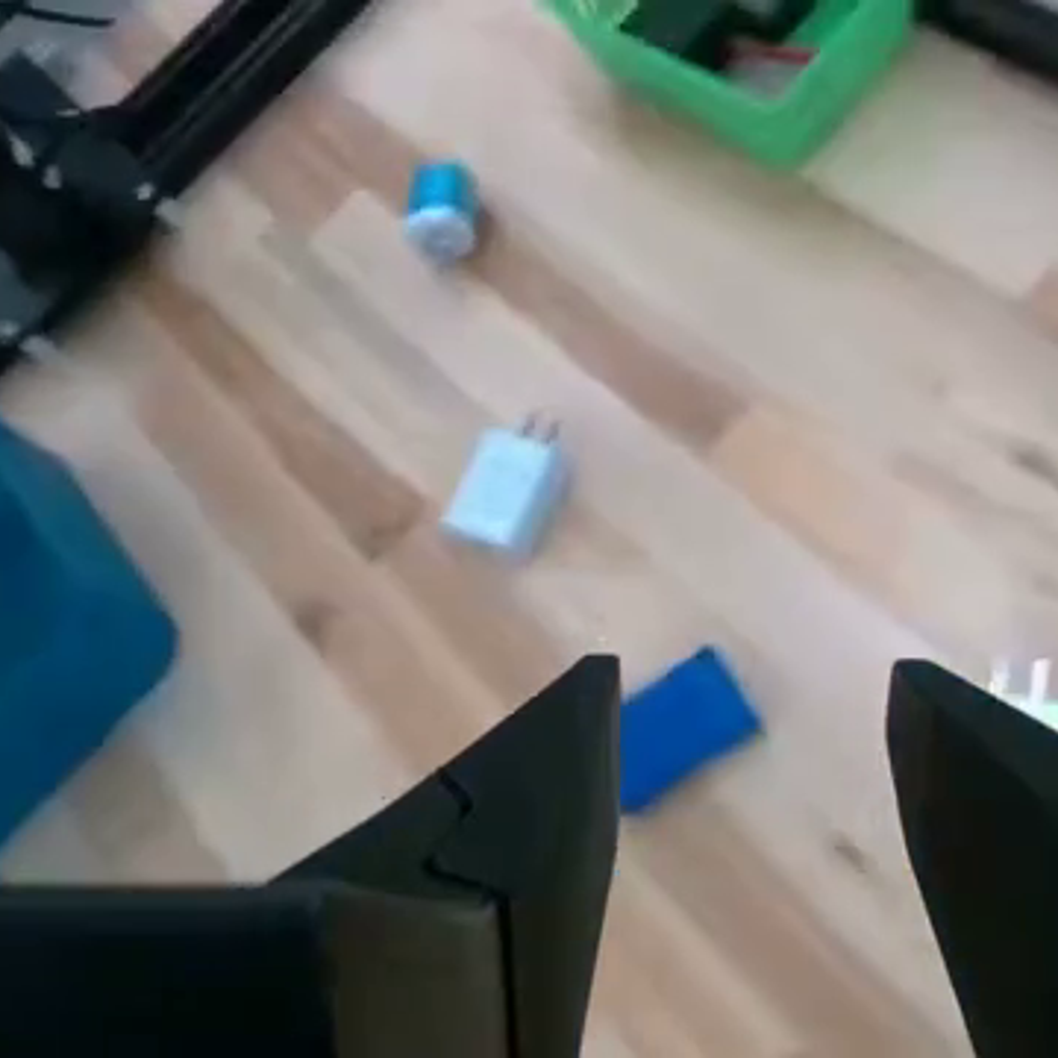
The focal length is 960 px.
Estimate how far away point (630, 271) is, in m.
0.45
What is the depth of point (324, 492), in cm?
45.5
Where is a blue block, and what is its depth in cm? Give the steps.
Position in the image: (689, 721)
Edges: (643, 692), (695, 767)
Span in the image = sqrt((695 - 643)^2 + (767 - 692)^2) = 91 px
Real span: about 3.4 cm
Depth = focal length * real span / span in the image = 960 * 3.4 / 91 = 35.9 cm
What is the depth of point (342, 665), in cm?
41.9
